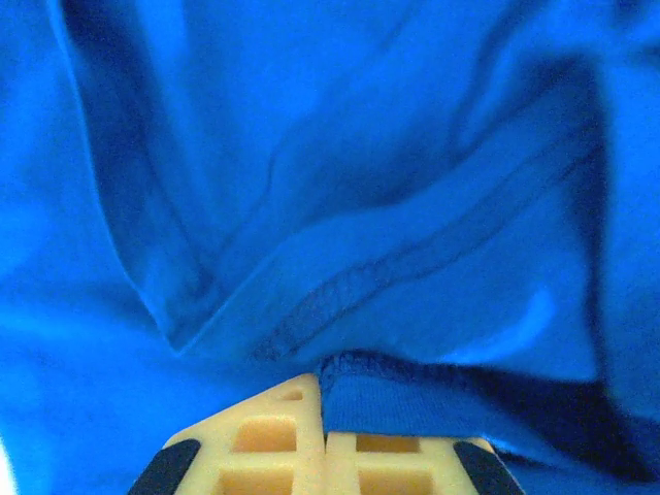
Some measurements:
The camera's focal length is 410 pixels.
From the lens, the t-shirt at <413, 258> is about 8.3 centimeters away.
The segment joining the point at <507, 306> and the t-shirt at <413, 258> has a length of 2.0 centimeters.
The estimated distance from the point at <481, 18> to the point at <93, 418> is 14.5 centimeters.
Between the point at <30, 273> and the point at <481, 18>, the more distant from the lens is the point at <30, 273>.
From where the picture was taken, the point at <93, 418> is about 12.0 centimeters away.
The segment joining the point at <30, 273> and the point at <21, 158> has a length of 3.3 centimeters.
